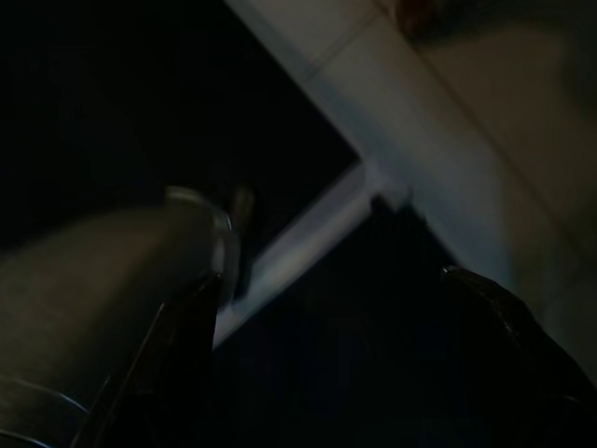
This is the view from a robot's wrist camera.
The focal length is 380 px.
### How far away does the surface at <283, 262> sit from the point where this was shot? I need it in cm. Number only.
43.5

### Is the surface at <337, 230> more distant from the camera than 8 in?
Yes

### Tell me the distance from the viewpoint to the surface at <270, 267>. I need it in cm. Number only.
43.6

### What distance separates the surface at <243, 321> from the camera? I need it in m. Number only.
0.441

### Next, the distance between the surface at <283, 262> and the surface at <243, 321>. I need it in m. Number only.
0.084

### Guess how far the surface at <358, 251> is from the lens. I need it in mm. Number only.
425

